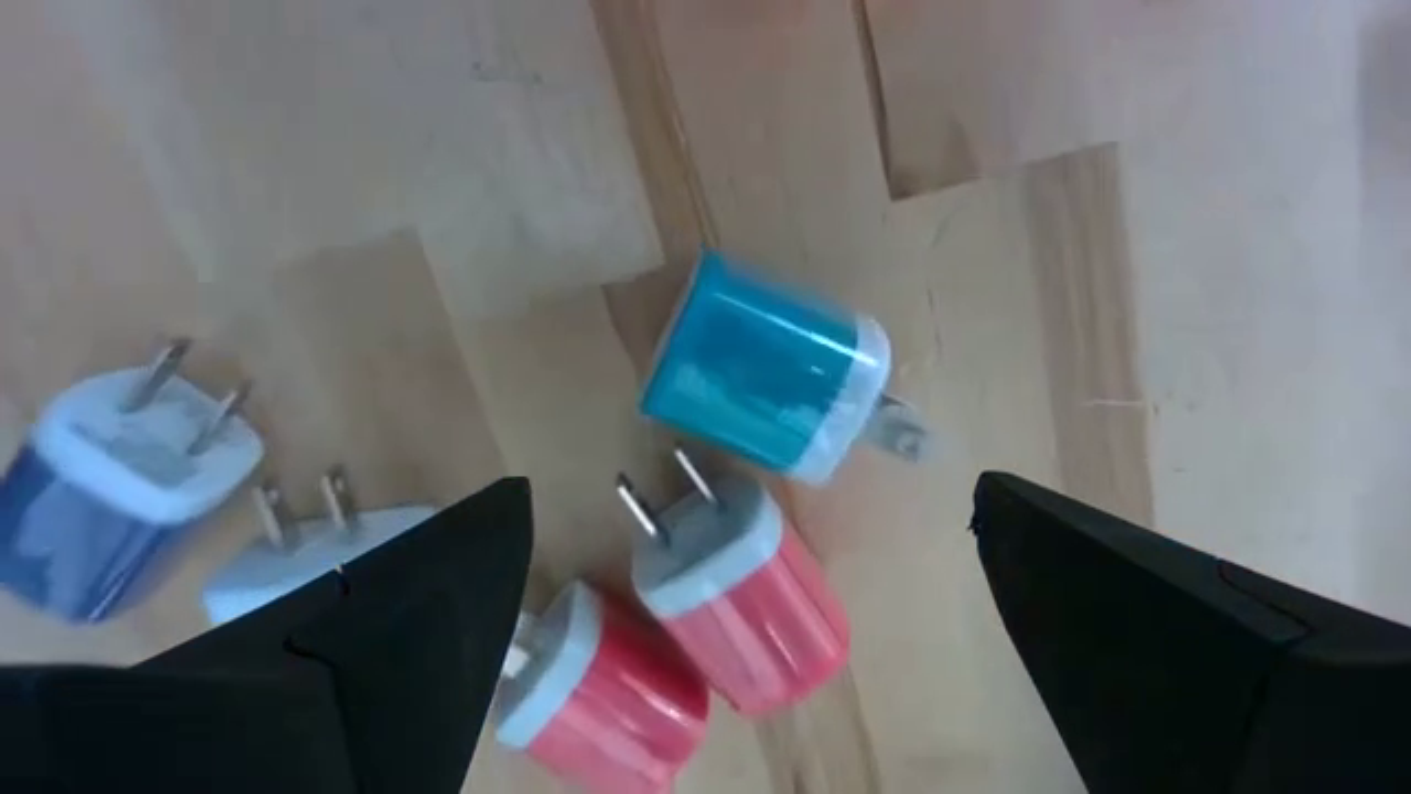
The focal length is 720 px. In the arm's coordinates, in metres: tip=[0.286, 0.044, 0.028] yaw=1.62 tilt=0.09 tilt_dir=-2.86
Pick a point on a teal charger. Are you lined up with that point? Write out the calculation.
Teal charger: pixel (761, 398)
Spot straight below the gripper: (766, 478)
Gap right in the picture ≈ -0.001 m
Gap up in the picture ≈ 0.015 m
Picture right, in the arm's axes = (cos(yaw), sin(yaw)) = (cos(1.62), sin(1.62)) = (-0.049, 0.999)
Picture up, in the arm's axes = (-sin(yaw), cos(yaw)) = (-0.999, -0.049)
Move = gap right · picture right + gap up · picture up = -0.001 · (-0.049, 0.999) + 0.015 · (-0.999, -0.049) = (-0.015, -0.002) m
New position = tip + move = (0.286, 0.044) + (-0.015, -0.002) = (0.271, 0.042) m
Length of the move = √((-0.015)² + (-0.002)²) = 0.015 m
Lined up (within 0.02 m)? 0.015 < 0.02, so yes
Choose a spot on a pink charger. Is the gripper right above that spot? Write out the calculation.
Pink charger: pixel (739, 583)
Spot straight below the gripper: (766, 478)
Gap right in the picture ≈ -0.005 m
Gap up in the picture ≈ -0.019 m
Picture right, in the arm's axes = (cos(yaw), sin(yaw)) = (cos(1.62), sin(1.62)) = (-0.049, 0.999)
Picture up, in the arm's axes = (-sin(yaw), cos(yaw)) = (-0.999, -0.049)
Move = gap right · picture right + gap up · picture up = -0.005 · (-0.049, 0.999) + (-0.019) · (-0.999, -0.049) = (0.019, -0.004) m
New position = tip + move = (0.286, 0.044) + (0.019, -0.004) = (0.305, 0.040) m
Length of the move = √(0.019² + (-0.004)²) = 0.019 m
Lined up (within 0.02 m)? 0.019 < 0.02, so yes
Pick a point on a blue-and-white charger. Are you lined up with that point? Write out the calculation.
Blue-and-white charger: pixel (111, 486)
Spot straight below the gripper: (766, 478)
Gap right in the picture ≈ -0.113 m
Gap up in the picture ≈ 0.000 m
Picture right, in the arm's axes = (cos(yaw), sin(yaw)) = (cos(1.62), sin(1.62)) = (-0.049, 0.999)
Picture up, in the arm's axes = (-sin(yaw), cos(yaw)) = (-0.999, -0.049)
Move = gap right · picture right + gap up · picture up = -0.113 · (-0.049, 0.999) + 0.000 · (-0.999, -0.049) = (0.006, -0.113) m
New position = tip + move = (0.286, 0.044) + (0.006, -0.113) = (0.292, -0.069) m
Length of the move = √(0.006² + (-0.113)²) = 0.113 m
Lined up (within 0.02 m)? 0.113 ≥ 0.02, so no
